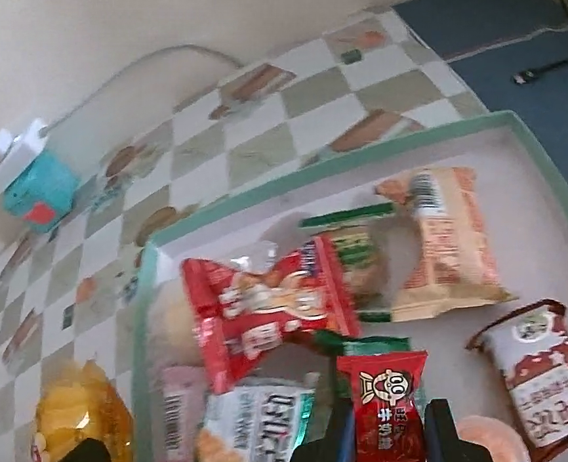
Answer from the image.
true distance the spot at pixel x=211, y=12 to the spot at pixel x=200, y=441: 44.9 centimeters
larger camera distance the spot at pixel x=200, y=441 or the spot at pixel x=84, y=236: The spot at pixel x=84, y=236
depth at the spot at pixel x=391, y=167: 27.5 centimeters
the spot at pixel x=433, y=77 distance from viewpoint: 33.0 centimeters
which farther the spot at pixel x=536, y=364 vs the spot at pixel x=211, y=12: The spot at pixel x=211, y=12
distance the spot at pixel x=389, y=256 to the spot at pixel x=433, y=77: 19.2 centimeters
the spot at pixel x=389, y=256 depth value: 24.2 centimeters
